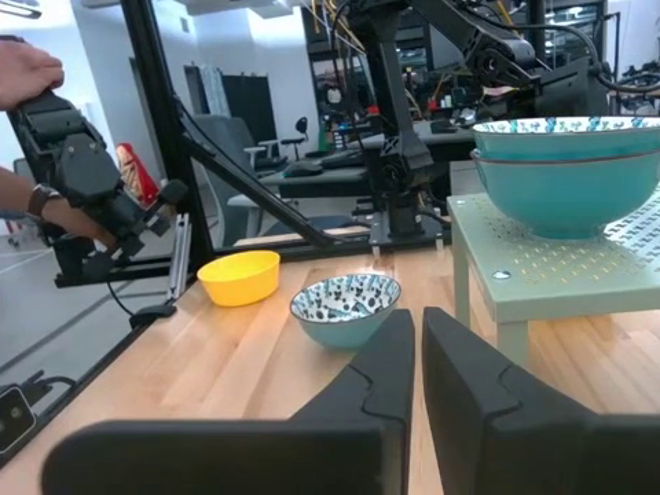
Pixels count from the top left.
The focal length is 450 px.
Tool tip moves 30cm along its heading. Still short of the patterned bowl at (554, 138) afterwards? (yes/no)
no
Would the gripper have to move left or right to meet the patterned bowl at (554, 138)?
right
